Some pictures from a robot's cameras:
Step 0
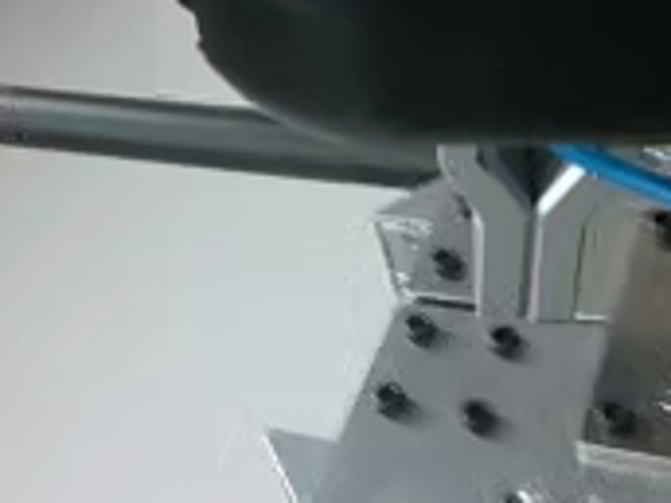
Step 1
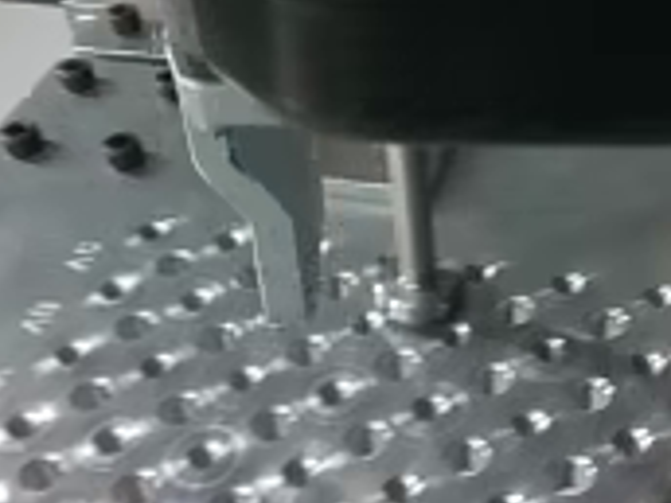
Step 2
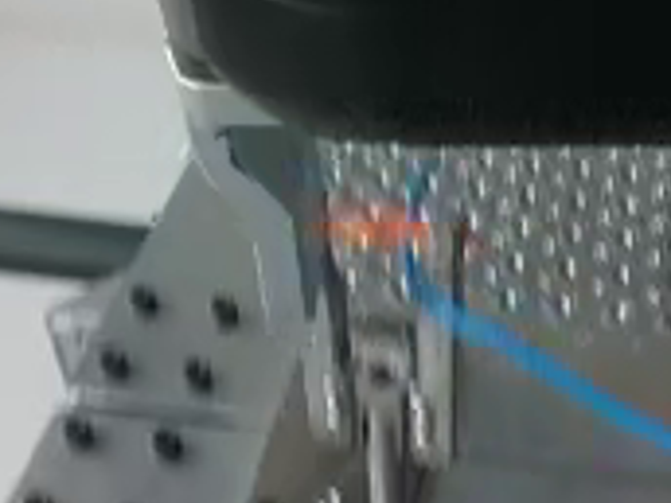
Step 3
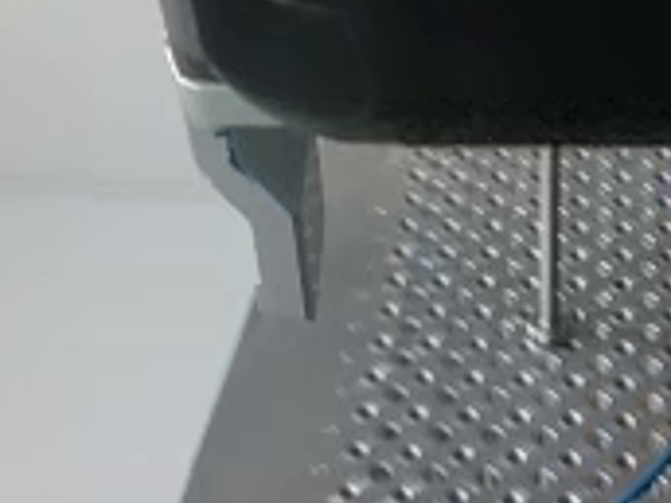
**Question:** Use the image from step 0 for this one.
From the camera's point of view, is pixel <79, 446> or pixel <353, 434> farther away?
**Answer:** pixel <79, 446>

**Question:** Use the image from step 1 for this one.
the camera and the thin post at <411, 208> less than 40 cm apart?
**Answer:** yes

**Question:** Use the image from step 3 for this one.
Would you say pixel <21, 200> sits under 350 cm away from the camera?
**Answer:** yes

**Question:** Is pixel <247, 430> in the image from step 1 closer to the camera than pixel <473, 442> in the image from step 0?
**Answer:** yes

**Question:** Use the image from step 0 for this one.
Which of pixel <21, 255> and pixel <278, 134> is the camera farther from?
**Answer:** pixel <21, 255>

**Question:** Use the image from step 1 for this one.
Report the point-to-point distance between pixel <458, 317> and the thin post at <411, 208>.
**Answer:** 3.0 cm

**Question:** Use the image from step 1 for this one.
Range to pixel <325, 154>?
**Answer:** 29.3 cm

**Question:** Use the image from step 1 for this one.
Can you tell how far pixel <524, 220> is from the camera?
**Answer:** 27.5 cm

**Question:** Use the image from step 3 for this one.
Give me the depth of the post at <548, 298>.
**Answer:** 47.7 cm

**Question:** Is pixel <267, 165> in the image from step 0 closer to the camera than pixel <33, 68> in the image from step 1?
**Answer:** yes

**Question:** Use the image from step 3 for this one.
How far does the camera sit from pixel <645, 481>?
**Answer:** 42.1 cm

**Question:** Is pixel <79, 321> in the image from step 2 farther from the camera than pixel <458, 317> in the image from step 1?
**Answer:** yes

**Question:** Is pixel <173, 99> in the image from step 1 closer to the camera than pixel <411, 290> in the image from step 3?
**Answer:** yes

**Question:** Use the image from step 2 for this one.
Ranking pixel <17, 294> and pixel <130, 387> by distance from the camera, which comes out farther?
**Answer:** pixel <17, 294>

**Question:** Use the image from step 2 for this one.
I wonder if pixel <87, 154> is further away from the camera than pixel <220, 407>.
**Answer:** yes

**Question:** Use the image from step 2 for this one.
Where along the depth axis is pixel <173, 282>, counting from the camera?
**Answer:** 45.0 cm

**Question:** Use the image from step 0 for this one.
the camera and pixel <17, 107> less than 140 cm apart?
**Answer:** yes

